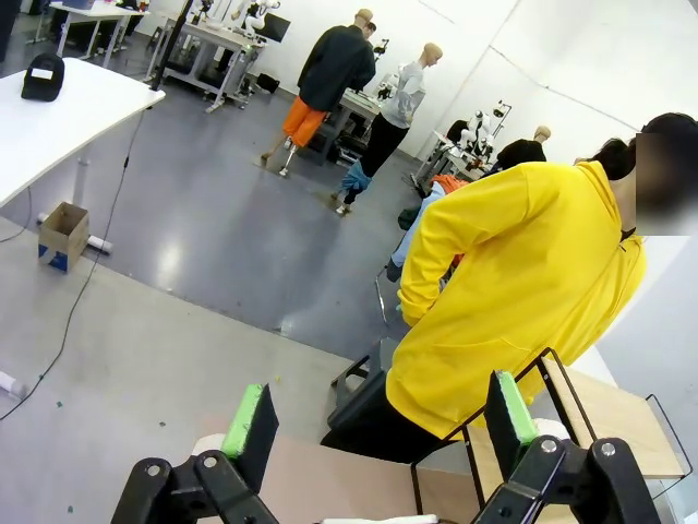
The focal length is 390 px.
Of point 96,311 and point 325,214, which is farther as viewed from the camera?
point 325,214

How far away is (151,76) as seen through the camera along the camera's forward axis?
10.896 ft

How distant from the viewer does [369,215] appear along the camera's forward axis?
3673 mm

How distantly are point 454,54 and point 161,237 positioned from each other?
4834 millimetres

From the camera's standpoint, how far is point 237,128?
3682 millimetres

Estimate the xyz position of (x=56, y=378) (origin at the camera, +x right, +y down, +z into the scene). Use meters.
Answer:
(-1.149, 0.366, 1.165)

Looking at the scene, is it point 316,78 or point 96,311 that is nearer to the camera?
point 96,311

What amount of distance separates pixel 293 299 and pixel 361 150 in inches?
108.22

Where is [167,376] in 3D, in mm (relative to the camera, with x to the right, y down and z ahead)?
(-787, 388, 1477)

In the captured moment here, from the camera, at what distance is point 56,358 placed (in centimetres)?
121.7

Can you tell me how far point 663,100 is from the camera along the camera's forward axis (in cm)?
279.6

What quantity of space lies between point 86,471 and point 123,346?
0.583 meters

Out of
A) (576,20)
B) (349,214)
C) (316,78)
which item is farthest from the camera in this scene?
(576,20)

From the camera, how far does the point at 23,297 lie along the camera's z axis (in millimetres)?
1274

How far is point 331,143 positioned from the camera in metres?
4.123

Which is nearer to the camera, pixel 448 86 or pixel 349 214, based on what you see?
pixel 349 214

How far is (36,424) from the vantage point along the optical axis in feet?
3.273

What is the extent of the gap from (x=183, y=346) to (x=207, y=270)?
56.1 centimetres

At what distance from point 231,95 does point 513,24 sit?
409.0cm

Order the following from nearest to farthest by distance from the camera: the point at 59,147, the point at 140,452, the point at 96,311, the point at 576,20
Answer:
the point at 59,147 < the point at 140,452 < the point at 96,311 < the point at 576,20

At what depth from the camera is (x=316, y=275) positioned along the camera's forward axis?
2545mm

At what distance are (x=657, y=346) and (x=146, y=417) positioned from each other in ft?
9.101

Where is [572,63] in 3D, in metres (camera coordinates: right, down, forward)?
(3.091, -3.138, 4.466)
